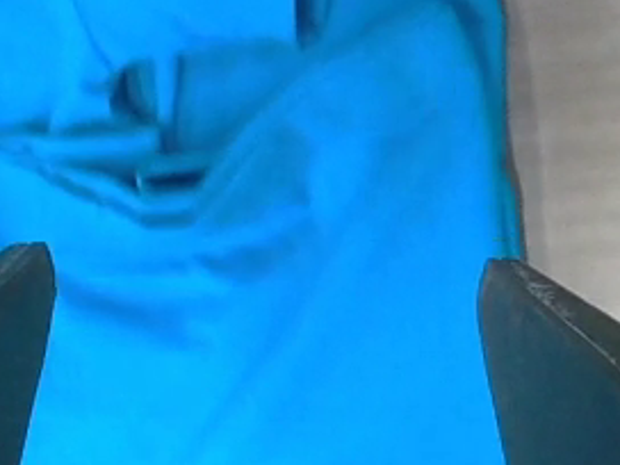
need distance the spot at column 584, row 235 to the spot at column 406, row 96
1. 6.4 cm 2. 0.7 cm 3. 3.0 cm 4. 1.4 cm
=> 1
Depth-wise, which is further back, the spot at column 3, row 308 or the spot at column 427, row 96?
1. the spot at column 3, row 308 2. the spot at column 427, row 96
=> 2
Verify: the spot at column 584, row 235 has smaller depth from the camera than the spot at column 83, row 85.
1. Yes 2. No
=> 1
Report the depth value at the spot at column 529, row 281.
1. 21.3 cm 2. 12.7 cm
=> 2
